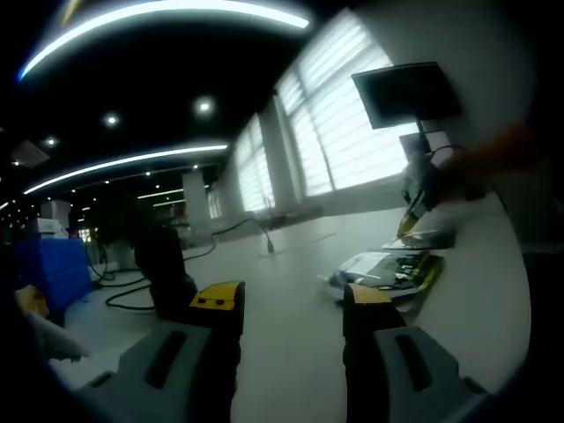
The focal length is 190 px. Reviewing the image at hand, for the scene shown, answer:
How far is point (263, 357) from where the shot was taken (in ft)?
0.505

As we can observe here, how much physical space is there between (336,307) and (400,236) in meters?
0.263

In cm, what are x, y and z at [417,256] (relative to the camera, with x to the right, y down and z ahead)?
(21.5, 7.4, 25.2)

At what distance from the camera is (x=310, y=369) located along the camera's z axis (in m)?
0.123

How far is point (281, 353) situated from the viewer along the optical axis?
15.7 cm

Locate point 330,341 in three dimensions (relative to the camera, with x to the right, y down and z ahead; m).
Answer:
(0.046, 0.140, 0.163)

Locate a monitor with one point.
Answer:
(405, 92)

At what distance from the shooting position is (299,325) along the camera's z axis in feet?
0.708

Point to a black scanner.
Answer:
(163, 264)

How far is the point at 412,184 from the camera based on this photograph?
1.087 feet

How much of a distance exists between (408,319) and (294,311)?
0.563 feet

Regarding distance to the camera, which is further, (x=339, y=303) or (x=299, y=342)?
(x=339, y=303)

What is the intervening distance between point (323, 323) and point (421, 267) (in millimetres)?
167

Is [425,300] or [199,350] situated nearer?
[199,350]

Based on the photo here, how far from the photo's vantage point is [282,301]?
12.06 inches

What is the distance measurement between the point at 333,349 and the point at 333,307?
0.315ft

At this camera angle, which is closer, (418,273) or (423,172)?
(418,273)

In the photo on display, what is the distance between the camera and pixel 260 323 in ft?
0.787

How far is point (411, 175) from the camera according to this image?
0.323m
